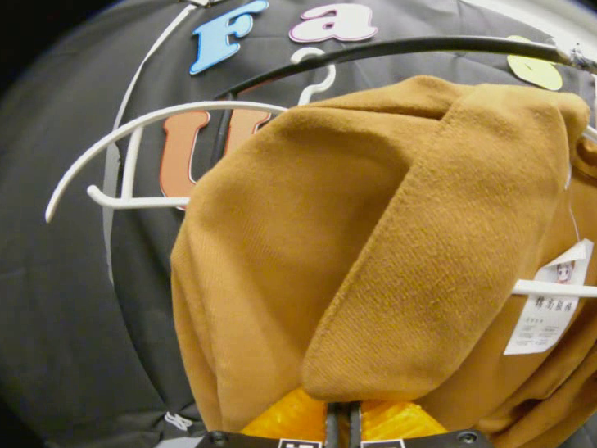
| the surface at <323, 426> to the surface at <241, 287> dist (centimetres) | 7.5 |
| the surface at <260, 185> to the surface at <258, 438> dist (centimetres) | 10.8 |
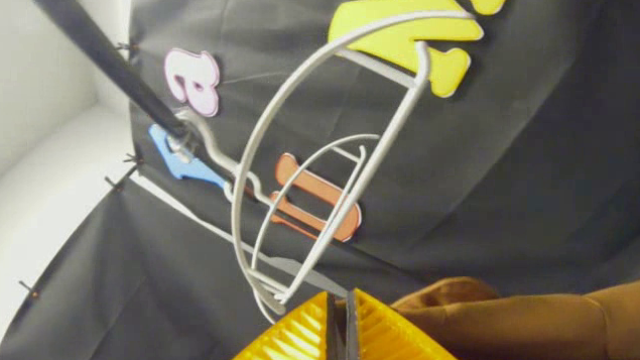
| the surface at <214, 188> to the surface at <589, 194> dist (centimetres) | 112.5 |
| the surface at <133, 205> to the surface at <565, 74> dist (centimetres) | 124.0 |
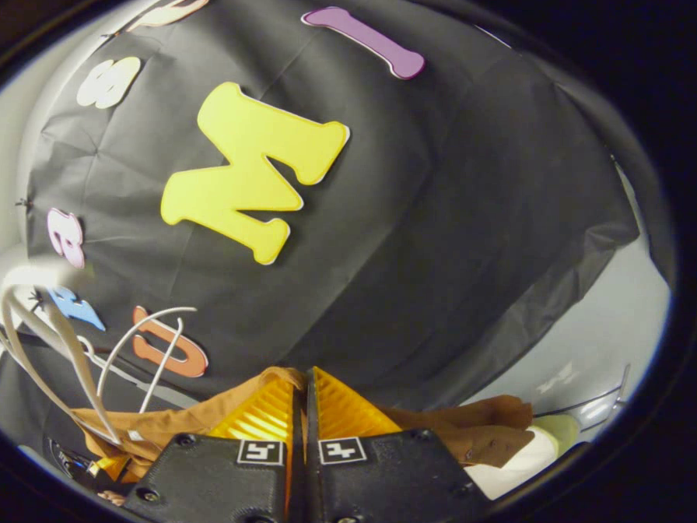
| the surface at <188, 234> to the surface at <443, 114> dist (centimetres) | 61.6 |
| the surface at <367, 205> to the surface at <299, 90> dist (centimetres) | 28.3 |
